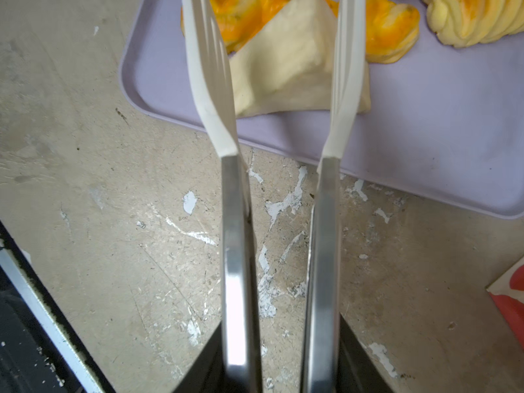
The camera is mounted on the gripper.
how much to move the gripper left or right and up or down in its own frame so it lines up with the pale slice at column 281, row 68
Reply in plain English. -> Move the gripper 0.1 centimetres left and 9.3 centimetres up.
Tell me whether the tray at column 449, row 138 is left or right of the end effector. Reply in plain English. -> Hmm, right.
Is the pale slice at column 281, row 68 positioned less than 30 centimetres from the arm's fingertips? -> yes
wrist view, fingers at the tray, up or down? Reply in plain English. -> Up, as the camera sees it.
